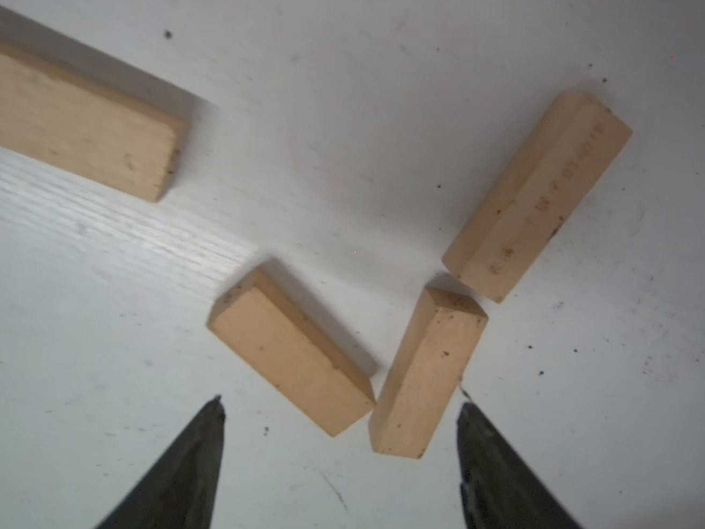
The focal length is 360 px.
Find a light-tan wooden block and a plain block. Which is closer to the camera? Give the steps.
Light-tan wooden block: at (578, 137), depth: about 12.1 cm
Plain block: at (450, 320), depth: about 14.3 cm
Depths: 12.1 < 14.3
Closer to the camera: light-tan wooden block
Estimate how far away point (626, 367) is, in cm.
18.2
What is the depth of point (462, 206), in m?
0.141
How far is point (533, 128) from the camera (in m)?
0.134
